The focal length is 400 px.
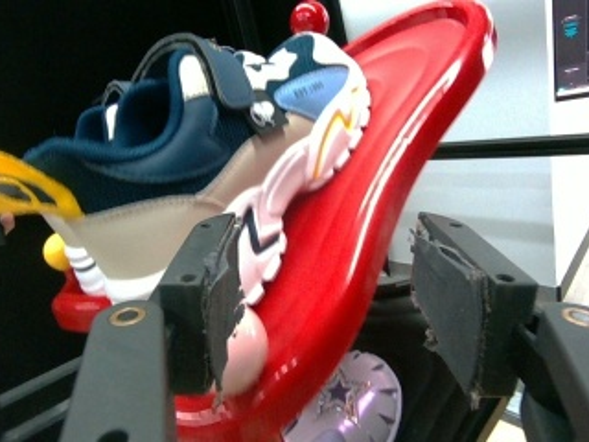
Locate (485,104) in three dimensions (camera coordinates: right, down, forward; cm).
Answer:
(70.2, -43.0, 147.0)

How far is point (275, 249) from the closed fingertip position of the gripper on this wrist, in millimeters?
85

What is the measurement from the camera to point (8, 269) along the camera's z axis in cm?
104.7

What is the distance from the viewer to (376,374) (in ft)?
1.02

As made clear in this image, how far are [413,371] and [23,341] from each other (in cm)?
114.8

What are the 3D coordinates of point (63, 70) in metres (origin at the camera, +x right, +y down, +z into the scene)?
(-0.654, -0.425, 1.121)

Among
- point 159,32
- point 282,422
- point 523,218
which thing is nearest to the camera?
point 282,422

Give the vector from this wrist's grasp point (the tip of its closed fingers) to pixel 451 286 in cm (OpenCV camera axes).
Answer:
(2.3, 0.7, -3.3)

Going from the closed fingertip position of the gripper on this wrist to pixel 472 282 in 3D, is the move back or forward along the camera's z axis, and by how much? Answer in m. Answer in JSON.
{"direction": "back", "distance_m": 0.041}

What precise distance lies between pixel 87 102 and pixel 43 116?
0.13 m

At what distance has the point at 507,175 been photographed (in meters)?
1.51

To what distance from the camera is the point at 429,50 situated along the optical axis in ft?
0.81

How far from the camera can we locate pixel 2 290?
104.3 cm

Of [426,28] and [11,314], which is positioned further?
[11,314]

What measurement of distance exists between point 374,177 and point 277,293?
7.0cm

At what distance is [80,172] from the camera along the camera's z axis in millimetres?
154

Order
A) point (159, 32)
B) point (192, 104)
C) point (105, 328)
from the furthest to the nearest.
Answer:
point (159, 32)
point (192, 104)
point (105, 328)

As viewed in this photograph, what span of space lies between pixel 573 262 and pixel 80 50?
6.459 ft

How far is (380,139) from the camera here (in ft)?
0.71

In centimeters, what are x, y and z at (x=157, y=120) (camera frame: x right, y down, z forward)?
(-6.3, -4.6, 18.2)

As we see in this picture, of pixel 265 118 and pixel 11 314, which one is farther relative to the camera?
pixel 11 314

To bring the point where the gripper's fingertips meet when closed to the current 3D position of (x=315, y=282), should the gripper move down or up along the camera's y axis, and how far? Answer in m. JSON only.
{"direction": "down", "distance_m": 0.020}

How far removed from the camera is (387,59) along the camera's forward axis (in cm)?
27.8

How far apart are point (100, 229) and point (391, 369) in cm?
26.7

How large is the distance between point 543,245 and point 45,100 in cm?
175.7

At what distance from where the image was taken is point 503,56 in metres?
1.36

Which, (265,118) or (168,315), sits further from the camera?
(265,118)
